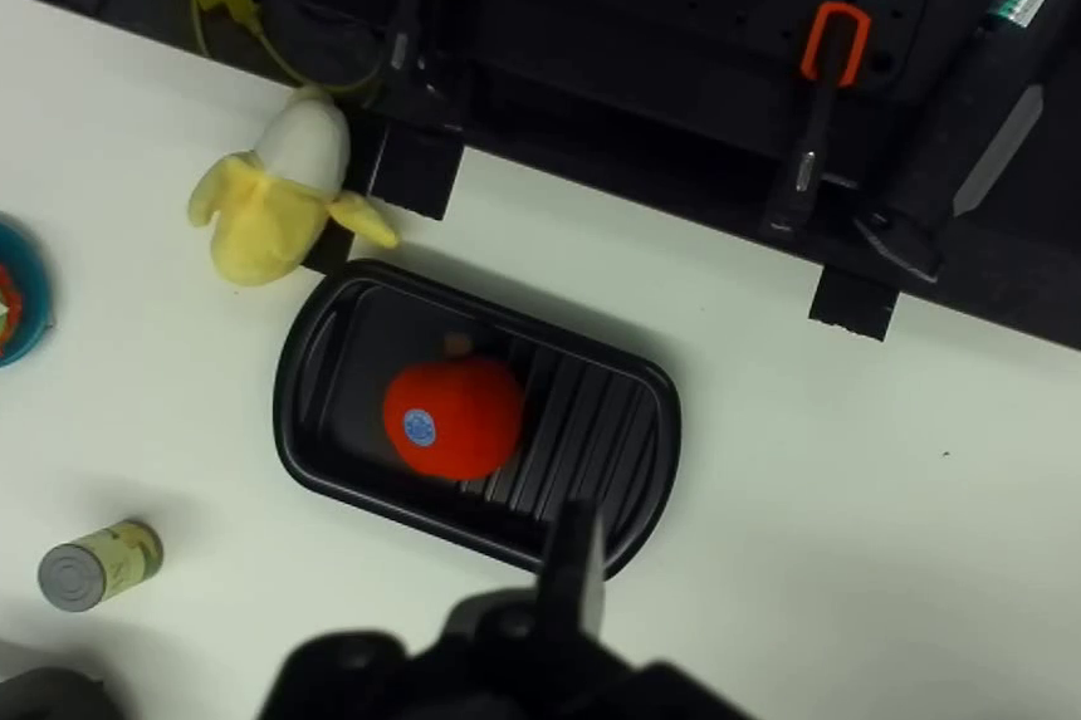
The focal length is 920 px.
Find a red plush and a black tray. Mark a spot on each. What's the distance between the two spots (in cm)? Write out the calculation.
Red plush: at (450, 409), depth ≈ 52.2 cm
Black tray: at (601, 425), depth ≈ 58.6 cm
Offset in the image plane ≈ 8.1 cm
Depth offset = 58.6 - 52.2 = 6.4 cm
Total distance = sqrt(offset in the image plane^2 + depth offset^2) = sqrt(8.1^2 + 6.4^2) = 10.3 cm
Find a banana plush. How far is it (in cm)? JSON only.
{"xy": [272, 192], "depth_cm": 54.4}
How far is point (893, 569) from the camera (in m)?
0.600
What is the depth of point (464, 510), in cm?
59.5
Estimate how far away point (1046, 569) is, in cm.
59.5
